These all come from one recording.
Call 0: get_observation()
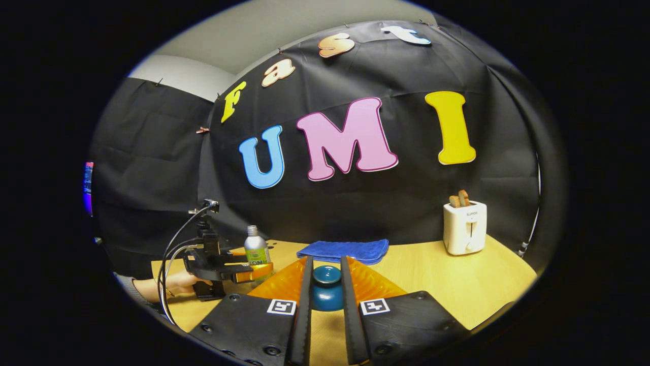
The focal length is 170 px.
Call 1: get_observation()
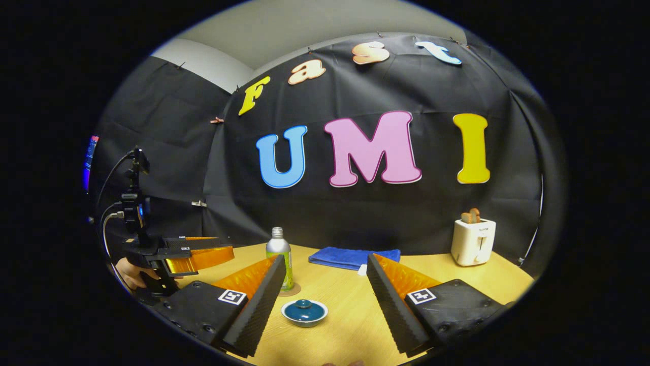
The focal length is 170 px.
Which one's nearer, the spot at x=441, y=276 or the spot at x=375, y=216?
the spot at x=441, y=276
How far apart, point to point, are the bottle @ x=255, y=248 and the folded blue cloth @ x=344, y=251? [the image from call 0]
34.2 cm
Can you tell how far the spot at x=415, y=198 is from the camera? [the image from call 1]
53.2 cm
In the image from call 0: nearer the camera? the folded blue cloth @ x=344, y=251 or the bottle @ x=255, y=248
the bottle
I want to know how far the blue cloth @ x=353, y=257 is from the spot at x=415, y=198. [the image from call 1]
34.6 cm
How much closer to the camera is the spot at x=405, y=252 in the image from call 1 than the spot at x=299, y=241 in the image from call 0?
22.6 cm
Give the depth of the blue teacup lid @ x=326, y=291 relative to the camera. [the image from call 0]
8.9 cm
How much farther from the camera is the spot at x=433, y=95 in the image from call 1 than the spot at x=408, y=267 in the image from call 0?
9.4 cm
